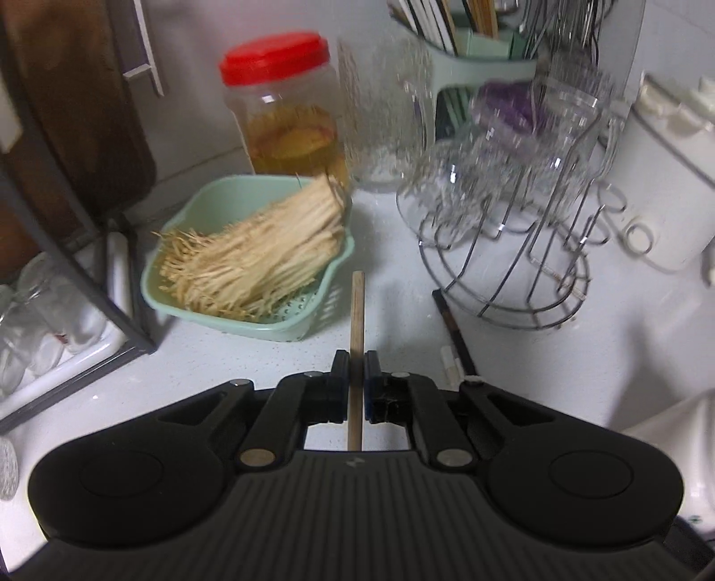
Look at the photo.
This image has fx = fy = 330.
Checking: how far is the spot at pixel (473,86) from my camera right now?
Somewhere near 267 mm.
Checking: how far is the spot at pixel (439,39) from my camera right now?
Somewhere near 233 mm.
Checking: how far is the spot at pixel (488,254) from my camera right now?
Somewhere near 285 mm.
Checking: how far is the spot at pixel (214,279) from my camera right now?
Somewhere near 210 mm.
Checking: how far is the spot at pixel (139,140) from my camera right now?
Somewhere near 203 mm.
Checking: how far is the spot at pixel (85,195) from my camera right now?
Somewhere near 192 mm.
